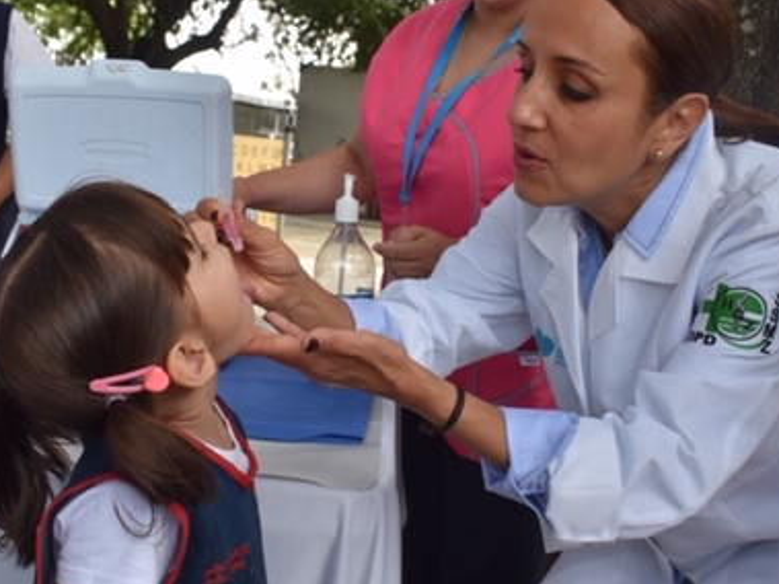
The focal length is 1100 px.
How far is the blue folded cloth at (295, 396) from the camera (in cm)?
149.8
